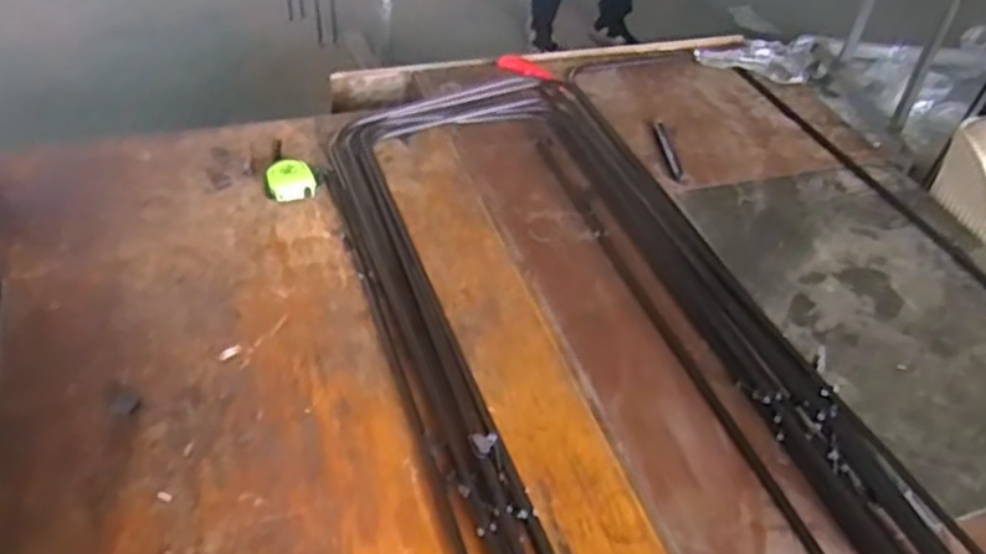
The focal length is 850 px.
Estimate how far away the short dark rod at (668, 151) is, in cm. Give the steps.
Opposite edges: (655, 120), (680, 182)
Physical span ≈ 10.2 cm
Span in the image = √((680 - 655)² + (182 - 120)²) = 67 px
Depth = focal length · physical span / span in the image = 850 · 10.2 / 67 = 129.4 cm
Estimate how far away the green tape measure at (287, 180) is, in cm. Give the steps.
Opposite edges: (265, 180), (316, 180)
Physical span ≈ 7.0 cm
Span in the image = 316 - 265 = 51 px
Depth = focal length · physical span / span in the image = 850 · 7.0 / 51 = 116.7 cm
